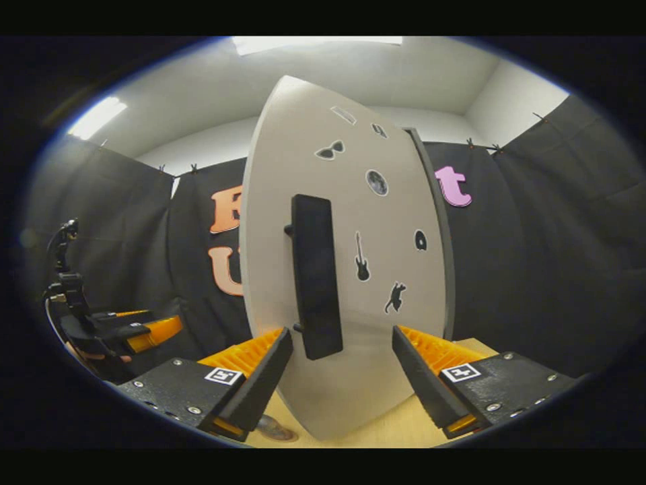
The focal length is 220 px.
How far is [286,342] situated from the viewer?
13.3 cm

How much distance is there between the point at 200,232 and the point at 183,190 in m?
0.31

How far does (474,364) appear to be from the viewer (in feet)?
0.21

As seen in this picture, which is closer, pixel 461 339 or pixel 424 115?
pixel 461 339

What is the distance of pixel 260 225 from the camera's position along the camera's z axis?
0.479ft

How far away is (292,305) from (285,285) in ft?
0.06

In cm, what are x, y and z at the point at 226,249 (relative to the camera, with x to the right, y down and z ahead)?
(-41.0, 3.2, 84.4)

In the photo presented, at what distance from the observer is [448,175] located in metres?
1.01

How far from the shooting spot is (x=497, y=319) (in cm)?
75.2

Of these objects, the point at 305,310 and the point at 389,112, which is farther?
the point at 389,112

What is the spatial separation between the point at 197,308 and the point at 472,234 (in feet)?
4.54

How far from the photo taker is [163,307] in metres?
0.75

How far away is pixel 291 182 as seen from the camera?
0.17 meters

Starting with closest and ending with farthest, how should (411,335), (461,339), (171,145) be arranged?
(411,335), (461,339), (171,145)

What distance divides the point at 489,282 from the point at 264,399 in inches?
44.76

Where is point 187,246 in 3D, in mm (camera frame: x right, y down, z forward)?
(-629, 18, 849)

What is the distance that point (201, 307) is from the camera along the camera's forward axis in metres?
0.81

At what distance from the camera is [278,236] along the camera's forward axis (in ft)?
0.51

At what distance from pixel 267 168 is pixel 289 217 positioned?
4.8 centimetres

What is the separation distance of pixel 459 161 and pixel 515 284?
2.886ft

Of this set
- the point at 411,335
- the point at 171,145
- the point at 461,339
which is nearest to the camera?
the point at 411,335

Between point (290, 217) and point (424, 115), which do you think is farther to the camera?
point (424, 115)

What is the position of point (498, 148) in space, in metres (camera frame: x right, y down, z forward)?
(1.185, -0.757, 0.962)
